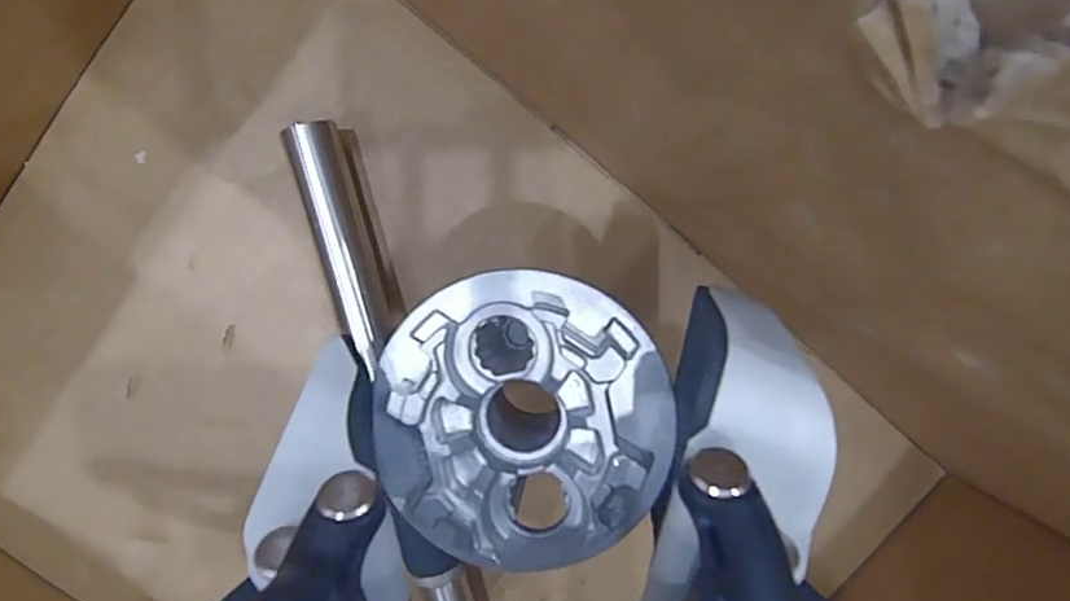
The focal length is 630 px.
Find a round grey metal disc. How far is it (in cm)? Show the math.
Location: (490, 367)
Edge pixels: (525, 270), (525, 569)
Apparent span = 569 - 270 = 299 px
Physical span ≈ 5.1 cm
Distance from the camera = focal length * physical span / apparent span = 630 * 5.1 / 299 = 10.7 cm
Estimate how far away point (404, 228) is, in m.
0.186
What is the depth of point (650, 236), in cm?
19.0
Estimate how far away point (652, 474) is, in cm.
10.7
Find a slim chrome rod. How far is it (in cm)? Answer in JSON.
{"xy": [328, 167], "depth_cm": 16.8}
